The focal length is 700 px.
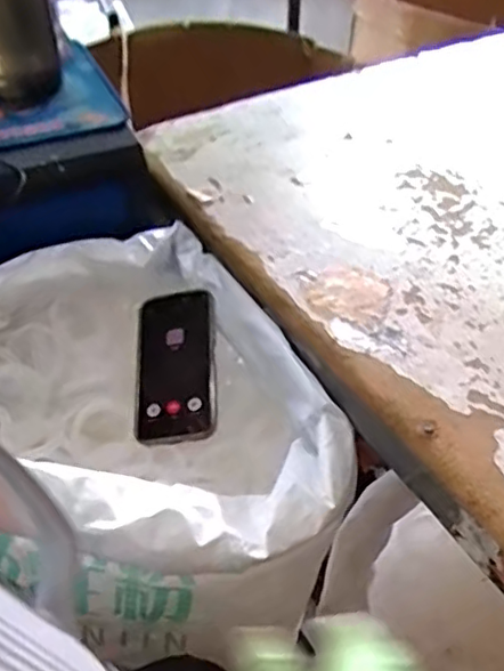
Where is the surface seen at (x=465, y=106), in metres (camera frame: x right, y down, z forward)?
(0.305, -0.324, 1.026)

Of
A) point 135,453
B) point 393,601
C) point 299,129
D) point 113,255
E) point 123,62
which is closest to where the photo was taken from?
point 135,453

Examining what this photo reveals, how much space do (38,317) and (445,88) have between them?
697mm

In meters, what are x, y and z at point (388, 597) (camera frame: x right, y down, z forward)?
(0.168, 0.323, 0.842)

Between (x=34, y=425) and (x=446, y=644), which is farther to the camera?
(x=446, y=644)

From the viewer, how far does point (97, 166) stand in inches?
29.11

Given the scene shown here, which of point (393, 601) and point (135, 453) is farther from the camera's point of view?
point (393, 601)

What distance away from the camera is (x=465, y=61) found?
113.3 centimetres

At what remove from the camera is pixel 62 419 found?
0.688 m

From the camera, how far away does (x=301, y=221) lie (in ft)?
2.537

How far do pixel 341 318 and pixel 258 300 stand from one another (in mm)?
93

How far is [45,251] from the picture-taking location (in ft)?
2.411

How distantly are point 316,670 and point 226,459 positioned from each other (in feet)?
0.919

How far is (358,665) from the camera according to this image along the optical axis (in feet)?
1.239

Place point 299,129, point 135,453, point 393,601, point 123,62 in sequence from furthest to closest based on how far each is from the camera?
point 123,62 > point 299,129 > point 393,601 > point 135,453

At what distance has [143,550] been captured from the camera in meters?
0.528

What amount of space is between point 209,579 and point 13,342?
0.314 m

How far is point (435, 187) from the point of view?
828 millimetres

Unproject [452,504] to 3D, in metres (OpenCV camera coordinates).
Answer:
(0.151, 0.128, 0.519)

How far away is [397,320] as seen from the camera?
0.648 meters

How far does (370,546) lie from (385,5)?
58.71 inches

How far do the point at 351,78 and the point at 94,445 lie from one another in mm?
694

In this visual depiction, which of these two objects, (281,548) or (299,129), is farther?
(299,129)
